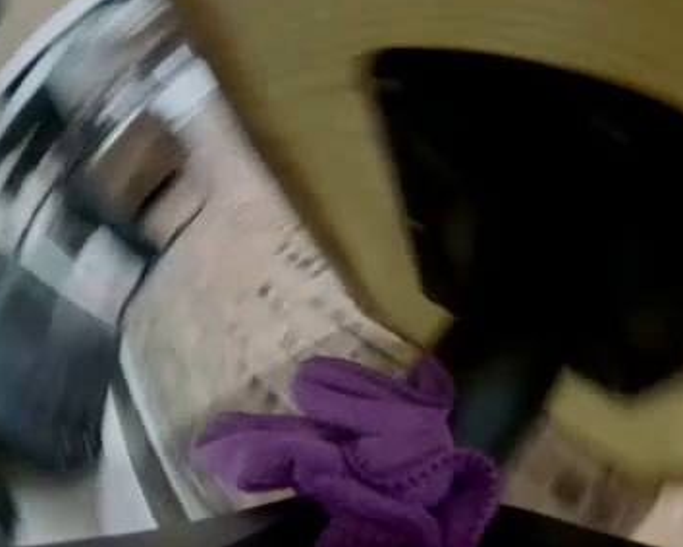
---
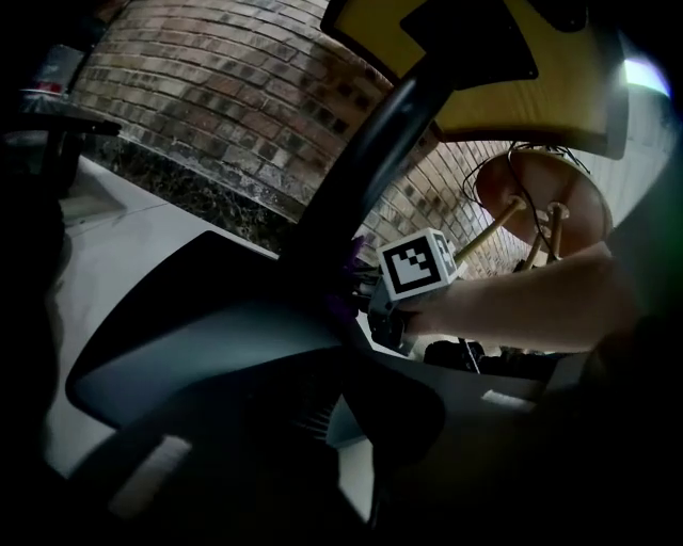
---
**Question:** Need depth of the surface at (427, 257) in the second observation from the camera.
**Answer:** Around 0.155 meters.

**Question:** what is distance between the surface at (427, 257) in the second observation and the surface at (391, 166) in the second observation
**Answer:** Around 0.121 meters.

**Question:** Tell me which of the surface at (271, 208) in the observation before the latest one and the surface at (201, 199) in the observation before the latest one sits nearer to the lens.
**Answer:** The surface at (271, 208) in the observation before the latest one.

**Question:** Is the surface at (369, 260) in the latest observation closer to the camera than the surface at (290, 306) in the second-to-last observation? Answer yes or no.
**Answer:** Yes.

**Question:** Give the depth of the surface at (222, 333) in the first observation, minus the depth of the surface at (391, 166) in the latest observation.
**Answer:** 0.699 meters.

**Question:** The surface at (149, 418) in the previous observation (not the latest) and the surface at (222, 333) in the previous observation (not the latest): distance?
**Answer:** Around 0.426 meters.

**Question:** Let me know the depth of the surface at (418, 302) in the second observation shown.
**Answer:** Around 0.175 meters.

